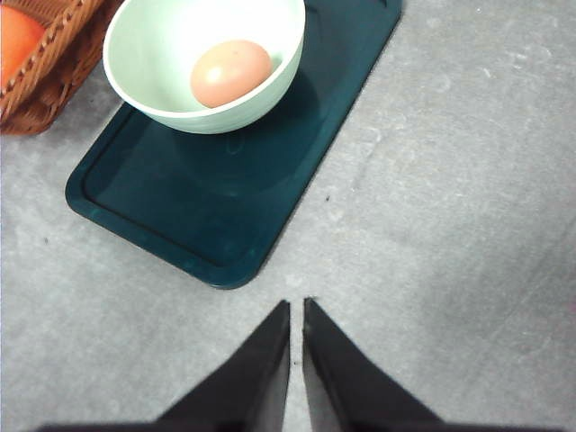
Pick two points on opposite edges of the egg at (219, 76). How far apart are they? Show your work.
Physical size: about 5.7 cm
Edge pixels: (193, 92), (264, 49)
Apparent size = sqrt((264 - 193)^2 + (92 - 49)^2) = 83 px
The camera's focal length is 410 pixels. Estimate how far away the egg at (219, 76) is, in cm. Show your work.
Depth = focal length * physical size / apparent size = 410 * 5.7 / 83 = 28.2 cm
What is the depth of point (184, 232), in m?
0.278
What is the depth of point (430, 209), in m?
0.262
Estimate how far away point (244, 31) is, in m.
0.308
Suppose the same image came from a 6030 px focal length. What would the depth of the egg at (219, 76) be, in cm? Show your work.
Depth = focal length * physical size / apparent size = 6030 * 5.7 / 83 = 414.1 cm
